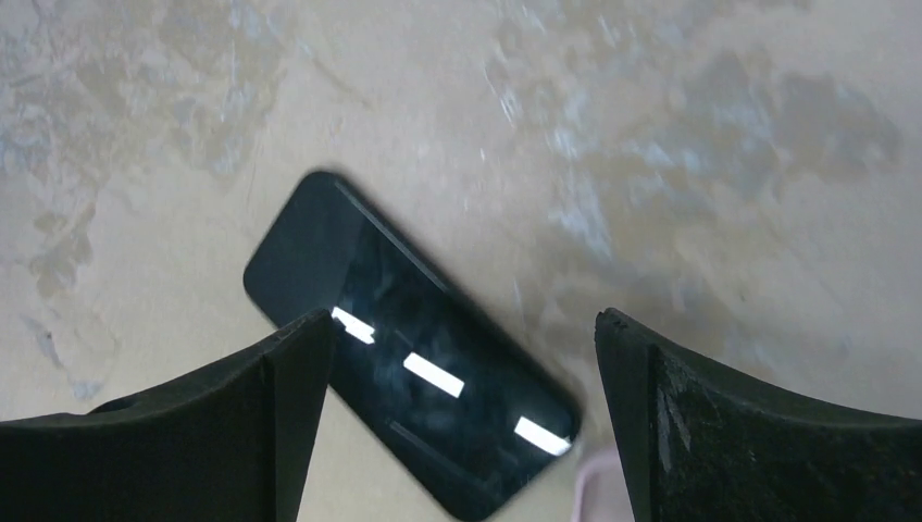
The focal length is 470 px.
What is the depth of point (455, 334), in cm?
17.9
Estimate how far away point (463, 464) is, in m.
0.185
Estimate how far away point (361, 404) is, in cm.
20.0
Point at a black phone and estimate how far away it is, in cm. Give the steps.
Location: (465, 408)
Endpoints: (275, 220), (532, 477)
Apparent span = √((532 − 275)² + (477 − 220)²) = 363 px
Physical span ≈ 14.7 cm
Depth = focal length × physical span / apparent span = 470 × 14.7 / 363 = 19.0 cm
